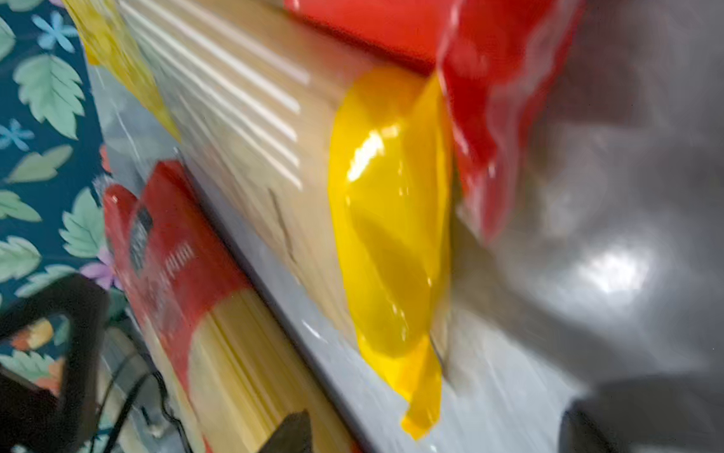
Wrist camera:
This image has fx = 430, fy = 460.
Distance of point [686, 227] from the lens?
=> The camera is 2.5 in from point [686, 227].
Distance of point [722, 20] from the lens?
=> The camera is 2.0 in from point [722, 20].
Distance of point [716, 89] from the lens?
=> The camera is 2.1 in from point [716, 89].
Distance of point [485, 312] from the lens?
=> The camera is 4.2 in from point [485, 312].
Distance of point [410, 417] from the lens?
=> The camera is 4.7 in from point [410, 417].
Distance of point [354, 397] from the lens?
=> The camera is 7.0 in from point [354, 397].
